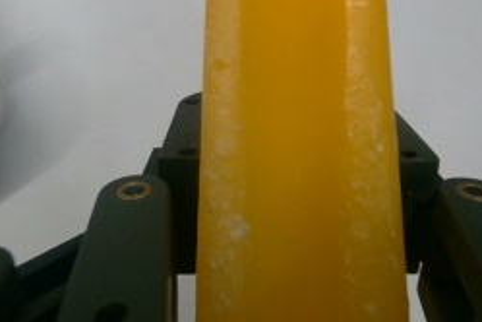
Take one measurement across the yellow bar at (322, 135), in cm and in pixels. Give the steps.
Actual size ≈ 3.4 cm
Edges: (204, 135), (395, 135)
Size in pixels = 395 - 204 = 191 px
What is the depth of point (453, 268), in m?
0.07
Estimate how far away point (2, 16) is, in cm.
22.8
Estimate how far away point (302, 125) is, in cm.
7.3
